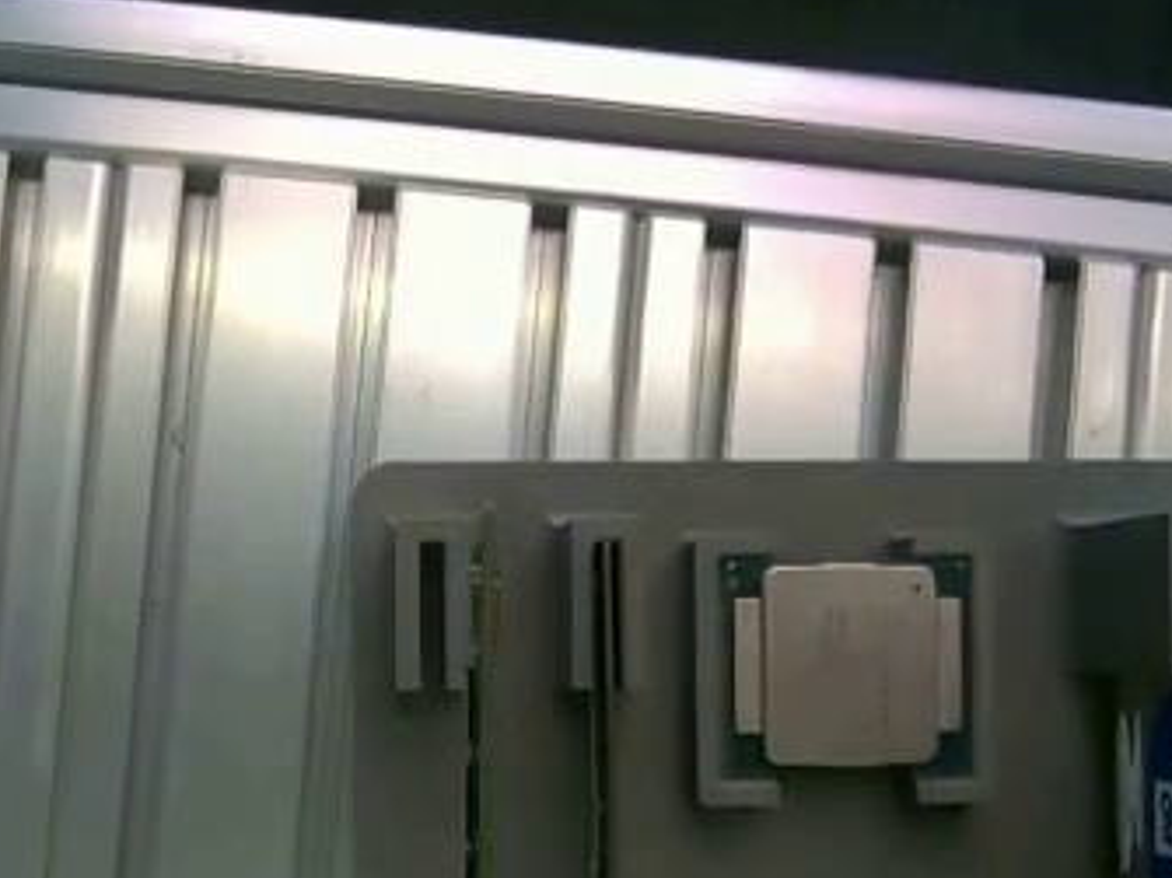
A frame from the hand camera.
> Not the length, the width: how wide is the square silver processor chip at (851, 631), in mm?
Maybe 38 millimeters.
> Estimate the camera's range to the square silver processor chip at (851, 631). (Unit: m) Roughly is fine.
The depth is 0.29 meters.
